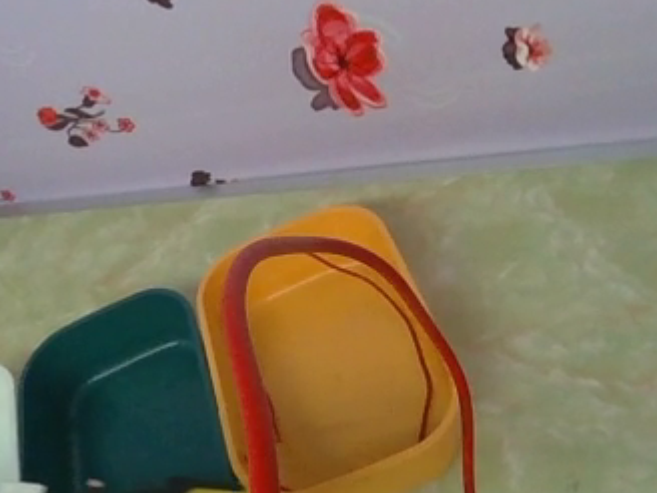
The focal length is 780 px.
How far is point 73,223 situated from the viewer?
87.1 centimetres

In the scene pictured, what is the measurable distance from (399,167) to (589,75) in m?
0.19

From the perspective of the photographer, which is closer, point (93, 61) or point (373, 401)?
point (373, 401)

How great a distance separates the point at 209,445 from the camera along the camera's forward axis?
60.8 cm

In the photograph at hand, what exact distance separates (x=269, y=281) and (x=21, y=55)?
36.1cm

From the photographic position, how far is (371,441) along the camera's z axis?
0.57 meters

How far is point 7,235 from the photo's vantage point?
0.90 meters

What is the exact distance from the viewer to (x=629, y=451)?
0.51 m

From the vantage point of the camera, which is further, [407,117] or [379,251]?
[407,117]

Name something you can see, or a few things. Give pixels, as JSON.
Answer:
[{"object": "red cable", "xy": [341, 247]}]

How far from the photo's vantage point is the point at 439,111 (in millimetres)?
729

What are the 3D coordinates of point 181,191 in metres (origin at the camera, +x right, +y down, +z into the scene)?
(-0.167, -0.062, 0.872)

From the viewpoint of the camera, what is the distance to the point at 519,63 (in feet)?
2.22

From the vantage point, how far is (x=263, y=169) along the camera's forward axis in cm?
83.1

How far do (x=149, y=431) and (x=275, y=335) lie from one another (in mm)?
133

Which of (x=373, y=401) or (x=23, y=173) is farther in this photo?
(x=23, y=173)

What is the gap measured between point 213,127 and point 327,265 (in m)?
0.22

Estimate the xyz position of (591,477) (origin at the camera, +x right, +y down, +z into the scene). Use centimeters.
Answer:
(16.7, 14.8, 51.1)
